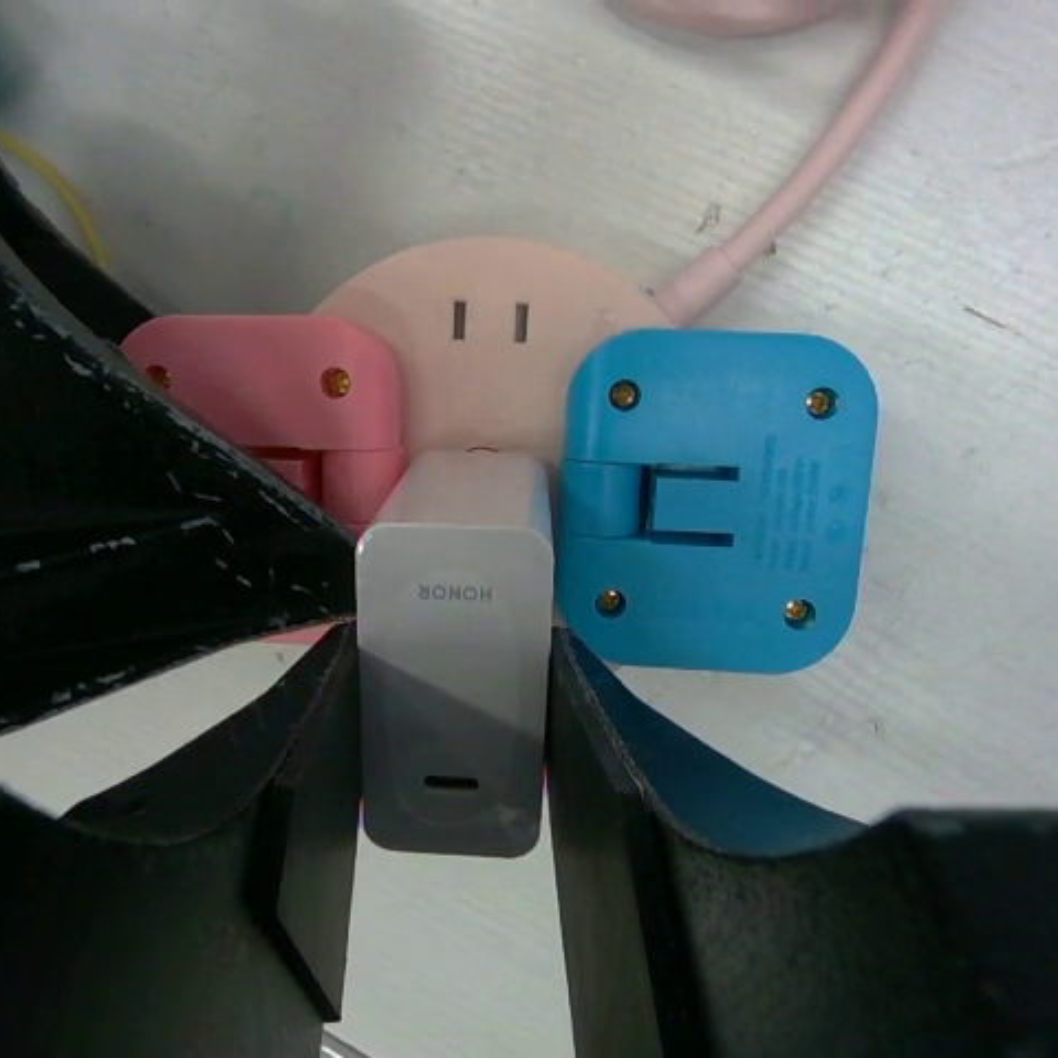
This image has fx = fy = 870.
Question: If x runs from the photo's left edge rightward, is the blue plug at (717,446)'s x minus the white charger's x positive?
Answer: Yes

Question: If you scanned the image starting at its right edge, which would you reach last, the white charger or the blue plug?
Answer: The white charger

